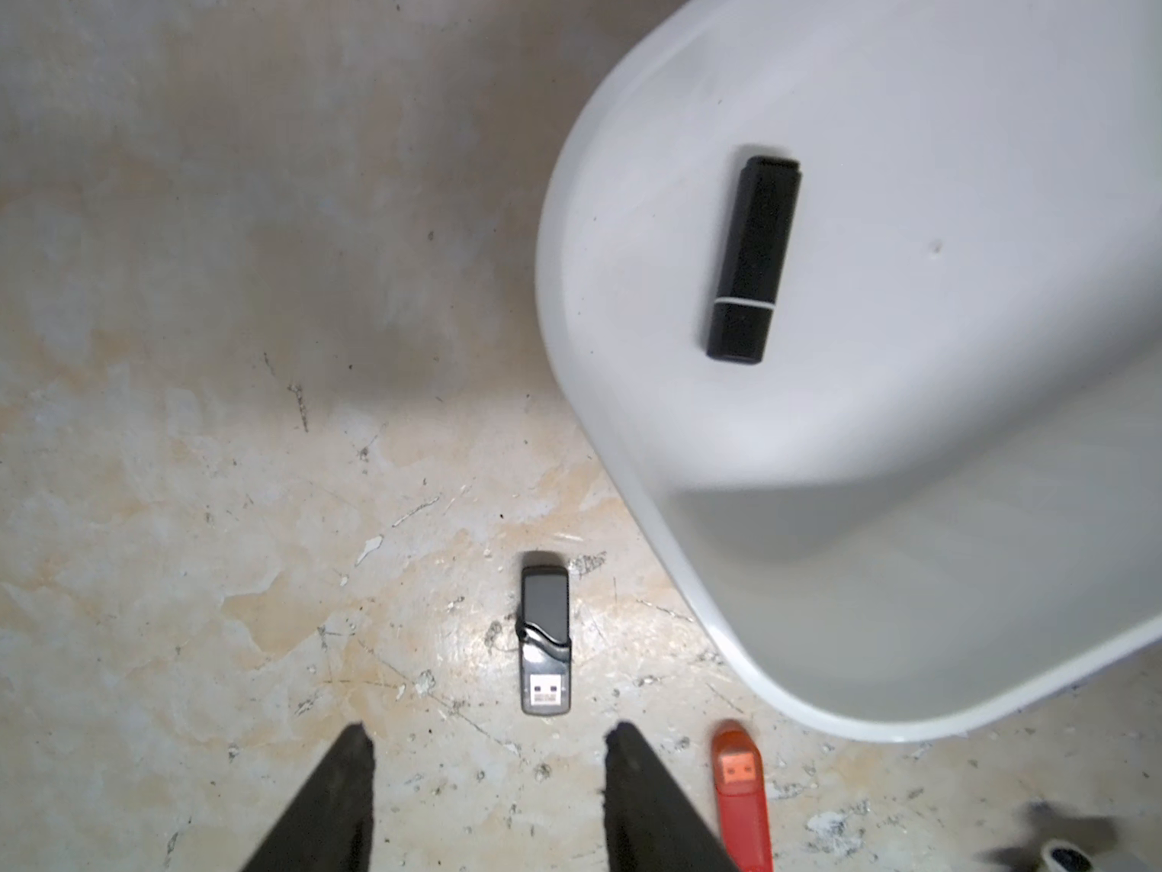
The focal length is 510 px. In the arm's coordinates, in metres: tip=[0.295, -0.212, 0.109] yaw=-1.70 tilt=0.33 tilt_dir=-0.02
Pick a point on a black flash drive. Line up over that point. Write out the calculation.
Black flash drive: at (543, 622)
Where the gripper would land: (517, 561)
Error right in the picture ≈ 0.010 m
Error up in the picture ≈ -0.019 m
Picture right, in the arm's axes = (cos(yaw), sin(yaw)) = (cos(-1.70), sin(-1.70)) = (-0.129, -0.992)
Picture up, in the arm's axes = (-sin(yaw), cos(yaw)) = (0.992, -0.129)
Move = error right × picture right + error up × picture up = 0.010 × (-0.129, -0.992) + (-0.019) × (0.992, -0.129) = (-0.020, -0.007) m
Target = tip + move = (0.295, -0.212) + (-0.020, -0.007) = (0.275, -0.219) m
Distance to move = √((-0.020)² + (-0.007)²) = 0.021 m
Already lined up (within 0.02 m)? 0.021 ≥ 0.02, so no
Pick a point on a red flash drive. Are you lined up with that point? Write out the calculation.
Red flash drive: at (736, 755)
Where the gripper would land: (517, 561)
Error right in the picture ≈ 0.083 m
Error up in the picture ≈ -0.069 m
Picture right, in the arm's axes = (cos(yaw), sin(yaw)) = (cos(-1.70), sin(-1.70)) = (-0.129, -0.992)
Picture up, in the arm's axes = (-sin(yaw), cos(yaw)) = (0.992, -0.129)
Move = error right × picture right + error up × picture up = 0.083 × (-0.129, -0.992) + (-0.069) × (0.992, -0.129) = (-0.079, -0.073) m
Target = tip + move = (0.295, -0.212) + (-0.079, -0.073) = (0.216, -0.285) m
Distance to move = √((-0.079)² + (-0.073)²) = 0.108 m
Lined up (within 0.02 m)? 0.108 ≥ 0.02, so no
